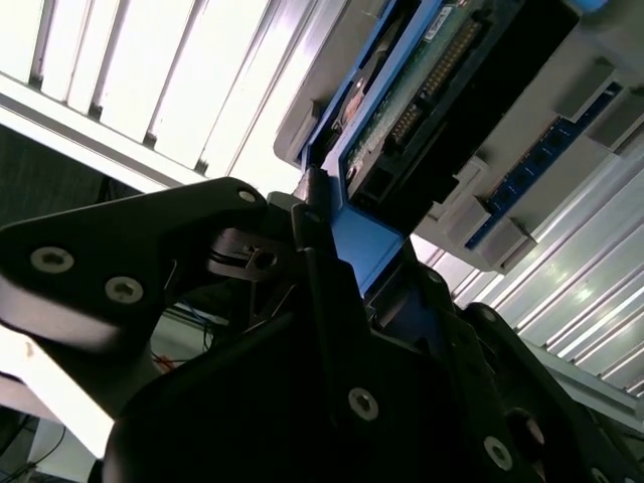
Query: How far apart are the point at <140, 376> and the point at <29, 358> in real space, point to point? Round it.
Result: 2cm
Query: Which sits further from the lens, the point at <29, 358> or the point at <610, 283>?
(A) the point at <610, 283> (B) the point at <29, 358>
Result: A
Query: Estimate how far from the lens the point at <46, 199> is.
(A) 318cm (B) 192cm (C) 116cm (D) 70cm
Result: C
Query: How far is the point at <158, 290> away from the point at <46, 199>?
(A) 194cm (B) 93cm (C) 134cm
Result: C
